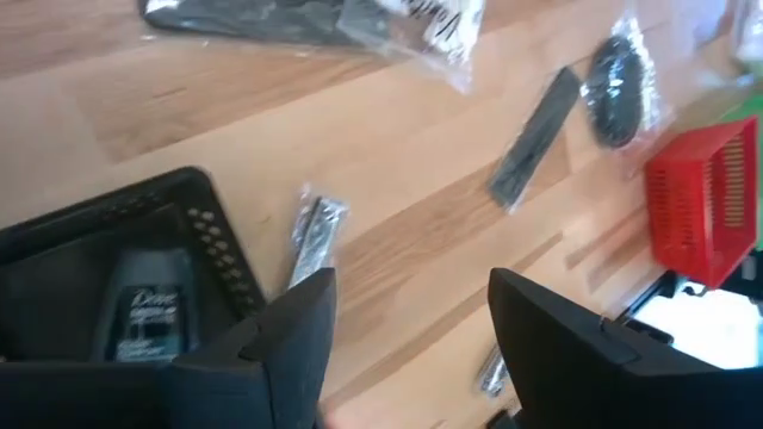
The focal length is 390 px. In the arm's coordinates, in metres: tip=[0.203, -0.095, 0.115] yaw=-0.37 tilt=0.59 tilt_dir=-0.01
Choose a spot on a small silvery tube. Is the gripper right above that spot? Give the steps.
Small silvery tube: at (316, 232)
Spot straight below the gripper: (281, 223)
Offset right in the image ≈ 0.019 m
Offset up in the image ≈ -0.007 m
Image right, in the arm's axes = (cos(yaw), sin(yaw)) = (cos(-0.37), sin(-0.37)) = (0.932, -0.362)
Image up, in the arm's axes = (-sin(yaw), cos(yaw)) = (0.362, 0.932)
Move = offset right × image right + offset up × image up = 0.019 × (0.932, -0.362) + (-0.007) × (0.362, 0.932) = (0.015, -0.013) m
Target = tip + move = (0.203, -0.095) + (0.015, -0.013) = (0.218, -0.108) m
Length of the move = √(0.015² + (-0.013)²) = 0.01985 m
Lined up (within 0.02 m)? 0.01985 < 0.02, so yes
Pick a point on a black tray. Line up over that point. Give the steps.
Black tray: at (57, 290)
Spot straight below the gripper: (281, 223)
Offset right in the image ≈ -0.100 m
Offset up in the image ≈ -0.021 m
Image right, in the arm's axes = (cos(yaw), sin(yaw)) = (cos(-0.37), sin(-0.37)) = (0.932, -0.362)
Image up, in the arm's axes = (-sin(yaw), cos(yaw)) = (0.362, 0.932)
Move = offset right × image right + offset up × image up = -0.100 × (0.932, -0.362) + (-0.021) × (0.362, 0.932) = (-0.101, 0.017) m
Target = tip + move = (0.203, -0.095) + (-0.101, 0.017) = (0.102, -0.078) m
Length of the move = √((-0.101)² + 0.017²) = 0.102 m
Lined up already (within 0.02 m)? 0.102 ≥ 0.02, so no
